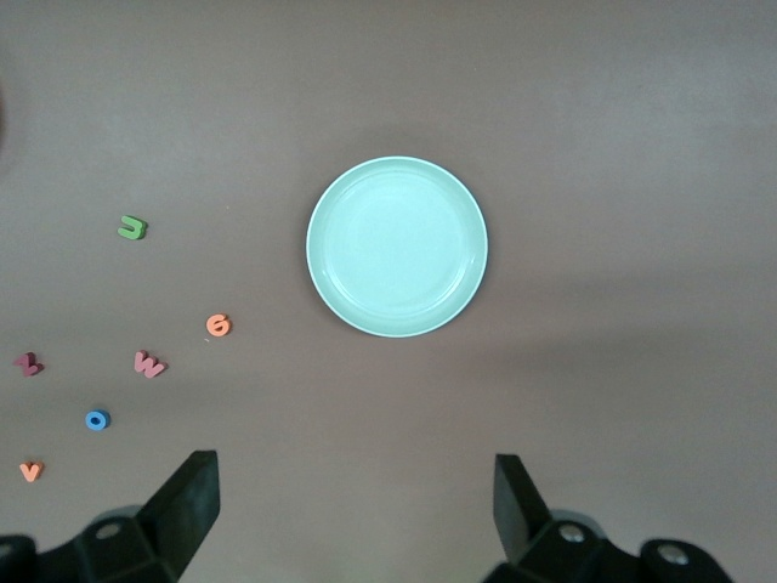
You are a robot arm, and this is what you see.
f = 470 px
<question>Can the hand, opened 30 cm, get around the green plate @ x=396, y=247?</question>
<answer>yep</answer>
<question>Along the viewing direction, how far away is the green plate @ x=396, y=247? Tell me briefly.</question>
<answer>The distance from the camera to the green plate @ x=396, y=247 is 0.535 m.</answer>
